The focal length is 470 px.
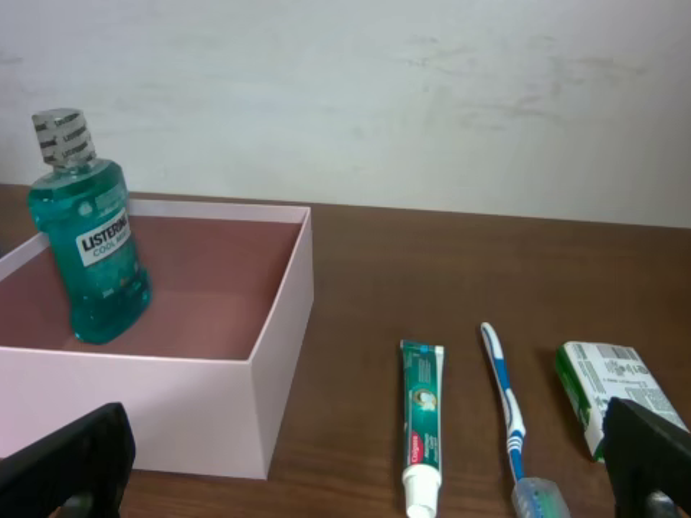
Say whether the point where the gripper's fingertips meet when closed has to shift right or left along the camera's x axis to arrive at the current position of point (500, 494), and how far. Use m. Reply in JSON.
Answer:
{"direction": "right", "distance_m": 0.088}

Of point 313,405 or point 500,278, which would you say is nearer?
point 313,405

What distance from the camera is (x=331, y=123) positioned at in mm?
587

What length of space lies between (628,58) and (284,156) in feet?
1.37

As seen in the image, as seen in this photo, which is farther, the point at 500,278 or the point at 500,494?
the point at 500,278

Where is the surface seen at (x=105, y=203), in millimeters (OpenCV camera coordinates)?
(-174, -40, 342)

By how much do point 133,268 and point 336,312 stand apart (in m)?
0.18

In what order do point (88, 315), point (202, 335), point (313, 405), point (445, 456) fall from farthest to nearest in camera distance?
1. point (202, 335)
2. point (88, 315)
3. point (313, 405)
4. point (445, 456)

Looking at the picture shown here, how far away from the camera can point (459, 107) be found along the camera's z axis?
0.55 metres

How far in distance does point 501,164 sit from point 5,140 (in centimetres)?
68.9

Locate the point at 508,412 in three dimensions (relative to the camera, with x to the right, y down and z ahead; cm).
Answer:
(10.9, 10.2, 30.7)

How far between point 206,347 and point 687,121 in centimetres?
57.4

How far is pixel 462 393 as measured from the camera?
1.105 ft

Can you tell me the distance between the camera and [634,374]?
12.40 inches

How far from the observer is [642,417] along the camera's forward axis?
81mm

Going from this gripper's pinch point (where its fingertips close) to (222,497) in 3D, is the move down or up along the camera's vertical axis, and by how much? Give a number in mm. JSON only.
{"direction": "down", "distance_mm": 101}

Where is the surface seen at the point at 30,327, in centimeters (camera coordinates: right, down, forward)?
(-22.7, 4.9, 34.0)

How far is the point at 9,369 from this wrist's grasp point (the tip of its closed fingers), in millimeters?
232

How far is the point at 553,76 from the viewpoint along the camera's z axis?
523mm

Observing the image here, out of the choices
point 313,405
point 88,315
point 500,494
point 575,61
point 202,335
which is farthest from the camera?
point 575,61

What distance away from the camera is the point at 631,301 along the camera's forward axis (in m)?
0.44

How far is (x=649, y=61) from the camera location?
50.0cm

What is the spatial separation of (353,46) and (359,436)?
1.416 ft

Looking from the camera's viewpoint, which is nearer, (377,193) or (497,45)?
(497,45)

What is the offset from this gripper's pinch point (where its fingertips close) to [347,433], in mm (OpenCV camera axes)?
(0, 80, 211)

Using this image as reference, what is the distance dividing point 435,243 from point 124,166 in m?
0.45

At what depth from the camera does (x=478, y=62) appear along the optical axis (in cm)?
52.7
